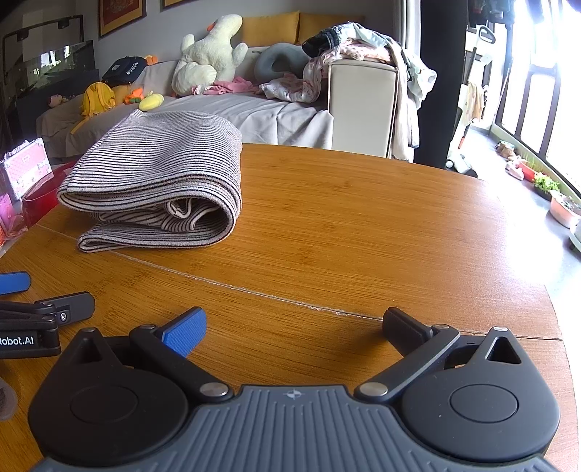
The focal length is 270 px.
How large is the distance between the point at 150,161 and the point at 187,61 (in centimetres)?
164.7

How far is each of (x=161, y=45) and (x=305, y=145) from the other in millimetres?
1699

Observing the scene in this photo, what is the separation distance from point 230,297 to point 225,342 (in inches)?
1.28

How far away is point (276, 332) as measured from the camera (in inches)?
5.80

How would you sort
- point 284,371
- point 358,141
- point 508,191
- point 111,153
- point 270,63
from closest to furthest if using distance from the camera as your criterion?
point 284,371 < point 111,153 < point 358,141 < point 270,63 < point 508,191

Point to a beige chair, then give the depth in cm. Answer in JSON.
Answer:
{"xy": [363, 105], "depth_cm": 81.5}

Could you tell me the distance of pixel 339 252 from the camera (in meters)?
0.20

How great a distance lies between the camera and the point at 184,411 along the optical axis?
0.05m

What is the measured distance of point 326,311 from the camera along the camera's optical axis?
0.520 feet

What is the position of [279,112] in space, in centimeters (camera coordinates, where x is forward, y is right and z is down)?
(92.4, -5.5, -50.0)

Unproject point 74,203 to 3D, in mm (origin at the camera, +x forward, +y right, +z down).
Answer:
(171, -186, -36)

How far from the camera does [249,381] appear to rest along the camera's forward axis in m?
0.12

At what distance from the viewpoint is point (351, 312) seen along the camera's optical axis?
0.16 m

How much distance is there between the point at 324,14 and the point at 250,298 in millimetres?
1742

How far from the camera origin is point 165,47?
1490 mm

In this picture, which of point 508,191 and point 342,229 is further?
point 508,191

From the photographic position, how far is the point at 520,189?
1.54 m

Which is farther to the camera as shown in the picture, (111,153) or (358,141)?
(358,141)
